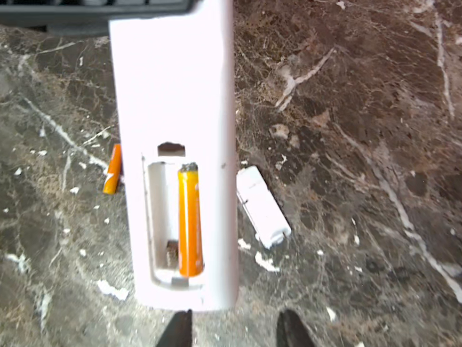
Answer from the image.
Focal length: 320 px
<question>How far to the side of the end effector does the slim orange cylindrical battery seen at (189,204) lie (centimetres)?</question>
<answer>From here, 1.6cm to the left.</answer>
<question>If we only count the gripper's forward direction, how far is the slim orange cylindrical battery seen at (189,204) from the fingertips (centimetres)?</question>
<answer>4.8cm ahead.</answer>
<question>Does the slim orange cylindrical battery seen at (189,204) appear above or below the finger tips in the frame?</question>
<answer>In the frame, the slim orange cylindrical battery seen at (189,204) is above the finger tips.</answer>
